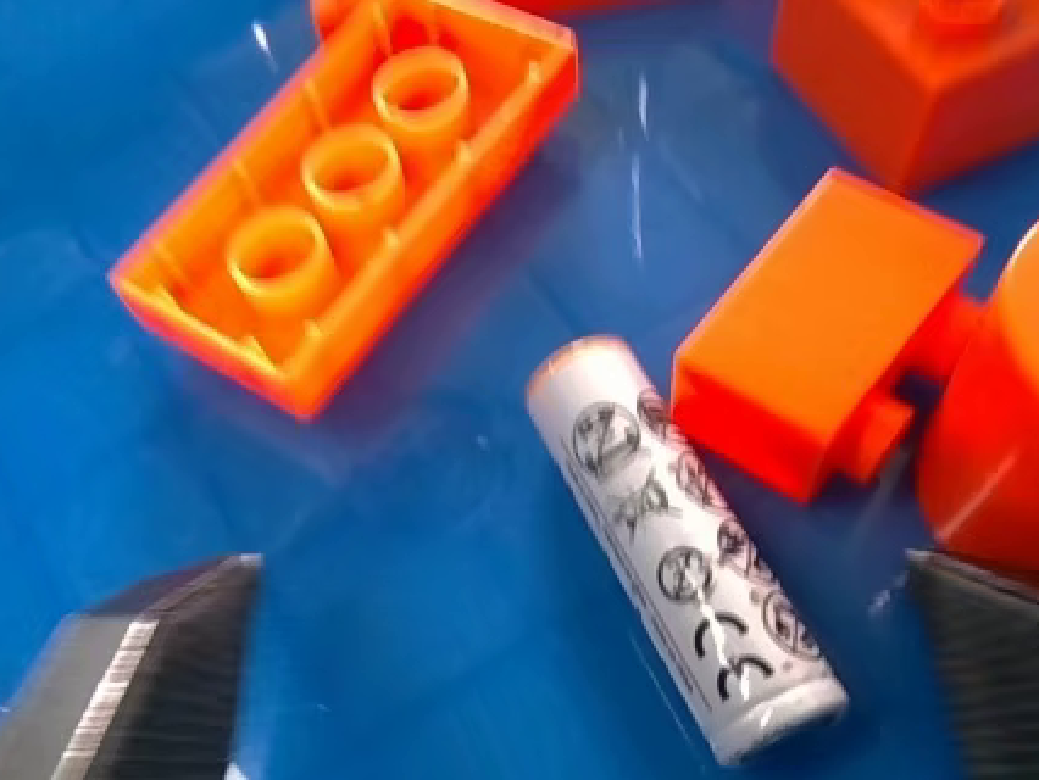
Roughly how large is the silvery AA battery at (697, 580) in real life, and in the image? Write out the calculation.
Physical size: about 4.6 cm
Opposite edges: (566, 350), (786, 735)
Size in pixels = sqrt((786 - 566)^2 + (735 - 350)^2) = 443 px
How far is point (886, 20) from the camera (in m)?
0.114
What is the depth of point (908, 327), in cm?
10.1
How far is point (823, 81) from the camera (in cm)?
12.9
